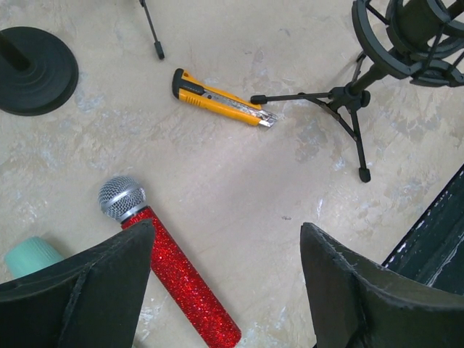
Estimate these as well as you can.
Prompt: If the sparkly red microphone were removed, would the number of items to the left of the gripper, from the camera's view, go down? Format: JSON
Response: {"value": "yes"}

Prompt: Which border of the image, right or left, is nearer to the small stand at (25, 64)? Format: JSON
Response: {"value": "left"}

